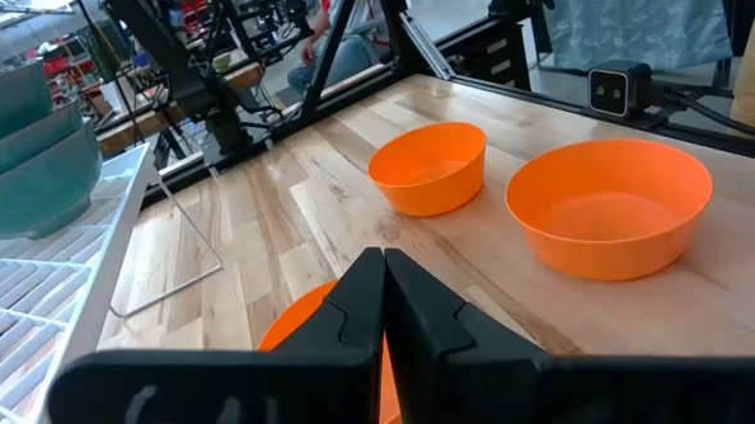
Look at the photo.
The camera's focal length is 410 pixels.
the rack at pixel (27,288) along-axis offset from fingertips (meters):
0.11
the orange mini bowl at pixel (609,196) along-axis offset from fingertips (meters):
0.21
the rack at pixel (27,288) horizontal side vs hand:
left
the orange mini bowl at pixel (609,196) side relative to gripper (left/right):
right
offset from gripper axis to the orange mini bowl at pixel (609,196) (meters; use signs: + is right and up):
(0.20, -0.05)
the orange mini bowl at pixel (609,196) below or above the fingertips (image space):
above
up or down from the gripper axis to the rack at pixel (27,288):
down
